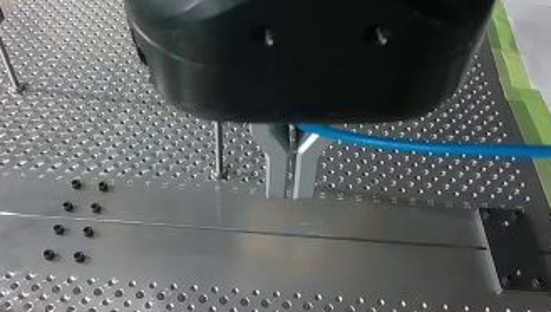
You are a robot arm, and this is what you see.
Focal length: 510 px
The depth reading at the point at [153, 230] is 53.2 cm.
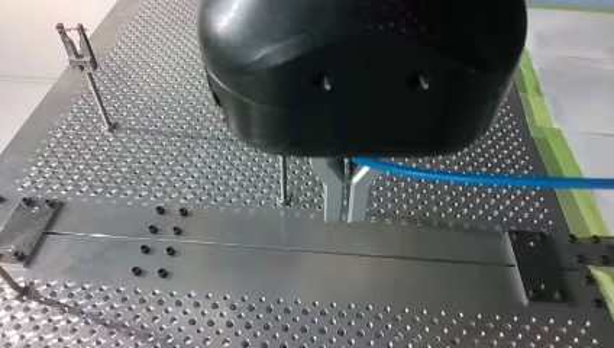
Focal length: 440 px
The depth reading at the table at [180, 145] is 65.7 cm.
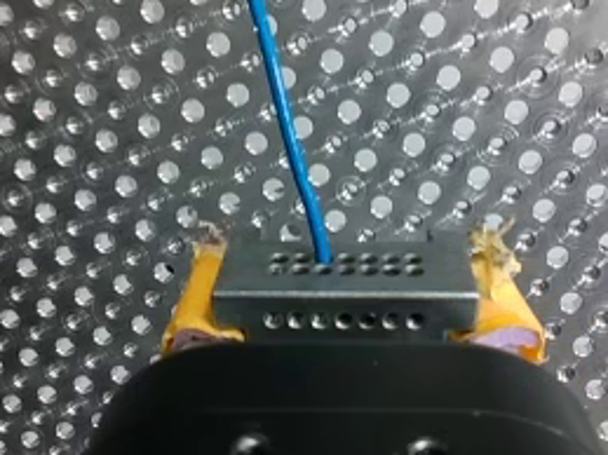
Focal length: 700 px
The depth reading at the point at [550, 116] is 25.9 cm.
